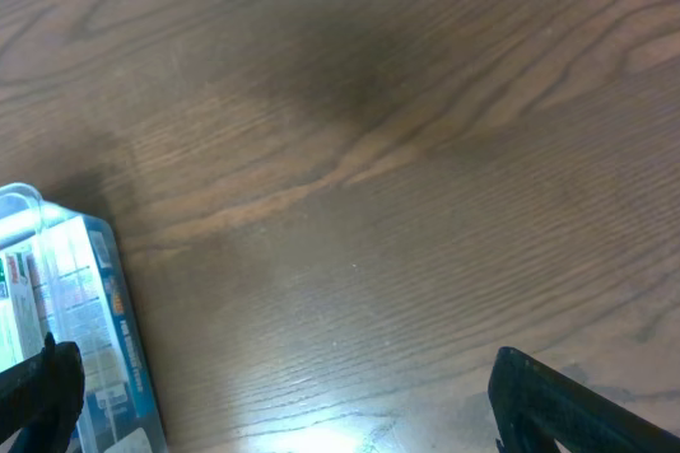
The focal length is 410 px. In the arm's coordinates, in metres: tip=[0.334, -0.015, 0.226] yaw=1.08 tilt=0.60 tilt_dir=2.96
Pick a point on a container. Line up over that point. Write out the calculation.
Container: at (4, 218)
Where the gripper would land: (347, 313)
Offset right in the image ~ -0.254 m
Offset up in the image ~ 0.070 m
Image right, in the arm's axes = (cos(yaw), sin(yaw)) = (cos(1.08), sin(1.08)) = (0.471, 0.882)
Image up, in the arm's axes = (-sin(yaw), cos(yaw)) = (-0.882, 0.471)
Move = offset right * image right + offset up * image up = -0.254 * (0.471, 0.882) + 0.070 * (-0.882, 0.471) = (-0.181, -0.191) m
Target = tip + move = (0.334, -0.015) + (-0.181, -0.191) = (0.153, -0.206) m
Length of the move = sqrt((-0.181)**2 + (-0.191)**2) = 0.263 m
Lined up already (within 0.02 m)? 0.263 >= 0.02, so no
